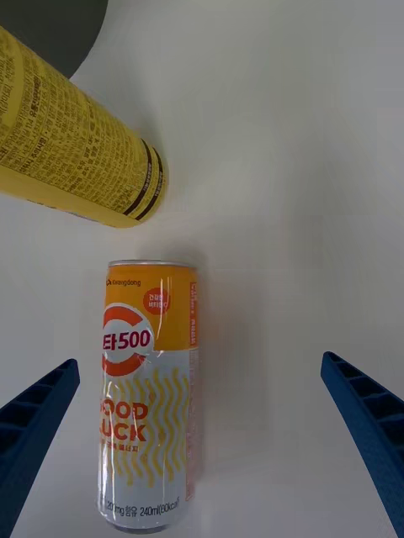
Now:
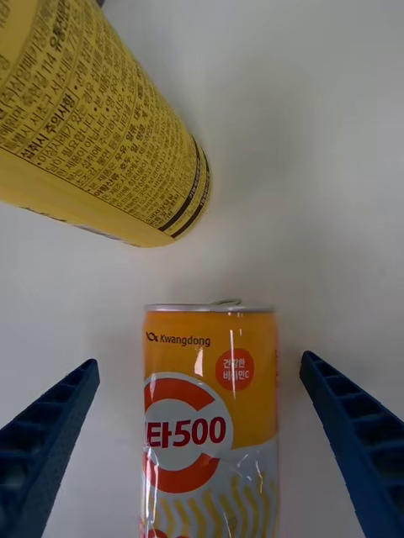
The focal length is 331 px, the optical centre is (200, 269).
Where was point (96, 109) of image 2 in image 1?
[60, 142]
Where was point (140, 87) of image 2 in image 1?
[93, 123]
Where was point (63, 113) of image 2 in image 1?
[40, 147]
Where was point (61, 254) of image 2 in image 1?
[65, 234]
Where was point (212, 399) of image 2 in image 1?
[141, 319]
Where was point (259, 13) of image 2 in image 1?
[204, 48]
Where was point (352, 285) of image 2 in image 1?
[258, 252]
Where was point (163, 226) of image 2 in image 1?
[126, 211]
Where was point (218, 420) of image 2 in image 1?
[145, 332]
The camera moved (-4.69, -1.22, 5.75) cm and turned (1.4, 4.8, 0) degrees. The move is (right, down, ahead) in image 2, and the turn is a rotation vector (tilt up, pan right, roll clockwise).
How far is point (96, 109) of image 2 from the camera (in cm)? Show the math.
Same point in image 1: (60, 142)
Lens distortion: small
With the camera's turn undone = (60, 142) rotated by (-1.4, -4.8, 0) degrees = (28, 146)
Disparity in x = 28 - 96 = -68 px
Pixels from centre = 28 - 200 = -172 px
Depth = (focal length * move right - pixels from centre * move ahead) / disparity = (331 * (-4.69) - (-172) * 5.75) / (-68) = (-1552.39 - (-989)) / (-68) = -563.39 / (-68) = 8.3 cm
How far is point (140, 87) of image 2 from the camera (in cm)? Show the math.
Same point in image 1: (93, 123)
Lens distortion: small
With the camera's turn undone = (93, 123) rotated by (-1.4, -4.8, 0) degrees = (63, 128)
Disparity in x = 63 - 140 = -77 px
Pixels from centre = 63 - 200 = -137 px
Depth = (focal length * move right - pixels from centre * move ahead) / disparity = (331 * (-4.69) - (-137) * 5.75) / (-77) = (-1552.39 - (-787.75)) / (-77) = -764.64 / (-77) = 9.9 cm
